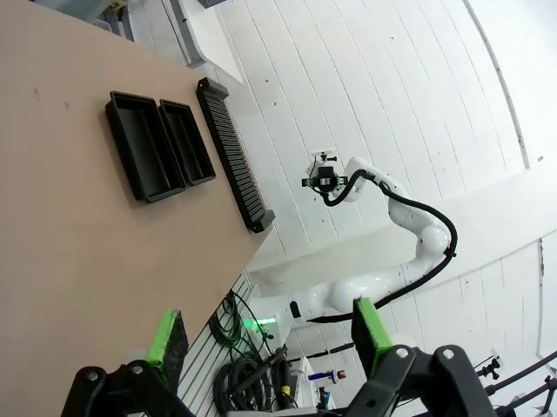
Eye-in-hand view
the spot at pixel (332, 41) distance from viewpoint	1867 millimetres
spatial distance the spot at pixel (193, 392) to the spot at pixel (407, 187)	1820 millimetres
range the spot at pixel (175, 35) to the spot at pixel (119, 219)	2222 millimetres
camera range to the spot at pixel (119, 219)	405 millimetres
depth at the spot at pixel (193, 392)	619 millimetres
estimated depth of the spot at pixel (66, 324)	261 millimetres
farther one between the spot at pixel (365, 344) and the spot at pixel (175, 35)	the spot at pixel (175, 35)
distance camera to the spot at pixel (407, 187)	1981 millimetres
